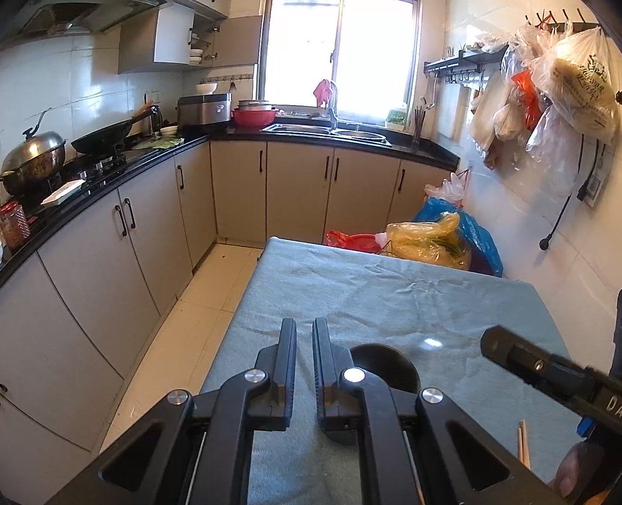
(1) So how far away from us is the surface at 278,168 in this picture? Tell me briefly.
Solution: About 134.5 centimeters from the camera.
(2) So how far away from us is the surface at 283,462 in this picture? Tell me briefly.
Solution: About 18.9 centimeters from the camera.
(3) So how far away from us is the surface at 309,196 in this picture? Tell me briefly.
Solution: About 142.6 centimeters from the camera.
